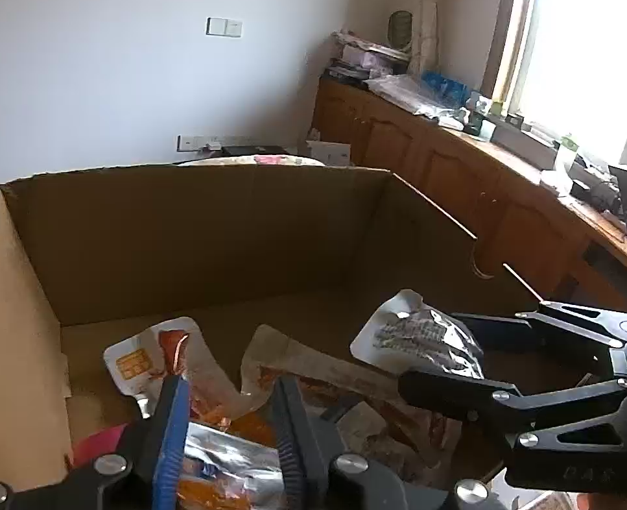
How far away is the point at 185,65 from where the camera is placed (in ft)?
5.37

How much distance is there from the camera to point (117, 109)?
62.02 inches

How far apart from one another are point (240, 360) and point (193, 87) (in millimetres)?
1765

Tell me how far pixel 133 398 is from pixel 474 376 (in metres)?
0.20

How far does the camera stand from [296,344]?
0.28m

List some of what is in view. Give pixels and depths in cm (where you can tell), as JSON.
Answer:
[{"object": "box stand wooden cabinets", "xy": [443, 168], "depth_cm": 154.9}, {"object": "bright window", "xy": [624, 51]}]

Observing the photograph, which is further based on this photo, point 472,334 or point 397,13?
point 397,13

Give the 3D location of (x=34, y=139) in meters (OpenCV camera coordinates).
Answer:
(-1.204, -0.554, 1.403)

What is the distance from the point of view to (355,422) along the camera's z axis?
0.24m

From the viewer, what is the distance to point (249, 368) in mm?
257

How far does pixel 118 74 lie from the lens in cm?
148.4

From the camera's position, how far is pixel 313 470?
7.5cm

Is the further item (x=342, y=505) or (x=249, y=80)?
(x=249, y=80)

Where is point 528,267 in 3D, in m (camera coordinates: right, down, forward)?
(0.785, 0.029, 1.294)

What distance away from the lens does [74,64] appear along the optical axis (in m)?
1.34

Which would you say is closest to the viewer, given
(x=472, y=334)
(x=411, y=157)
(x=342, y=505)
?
(x=342, y=505)

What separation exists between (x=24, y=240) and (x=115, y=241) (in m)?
0.06

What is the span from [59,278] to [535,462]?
28.5 centimetres
